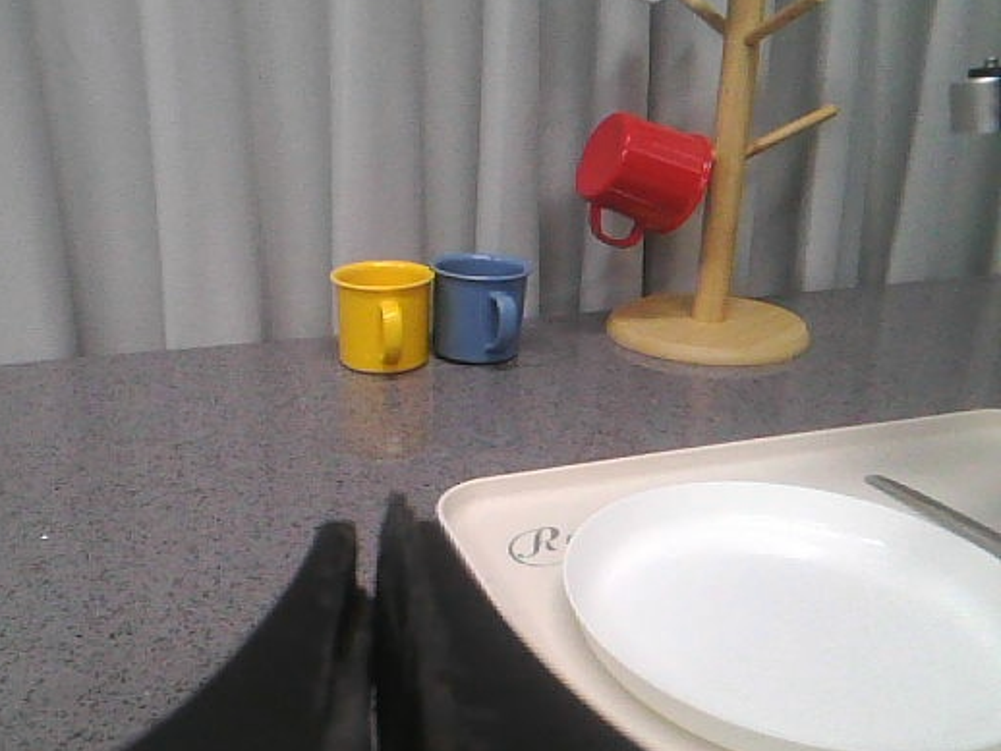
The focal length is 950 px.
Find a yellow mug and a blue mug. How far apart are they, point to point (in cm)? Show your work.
Yellow mug: pixel (385, 294), depth ≈ 66.5 cm
Blue mug: pixel (480, 288), depth ≈ 68.5 cm
Difference across the image ≈ 6.9 cm
Depth difference = 68.5 - 66.5 = 2.0 cm
Total distance = √(difference across the image² + depth difference²) = √(6.9² + 2.0²) = 7.2 cm
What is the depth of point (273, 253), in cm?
76.3
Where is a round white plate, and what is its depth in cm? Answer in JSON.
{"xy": [814, 628], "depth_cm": 39.2}
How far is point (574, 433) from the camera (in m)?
0.591
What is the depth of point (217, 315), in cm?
76.0
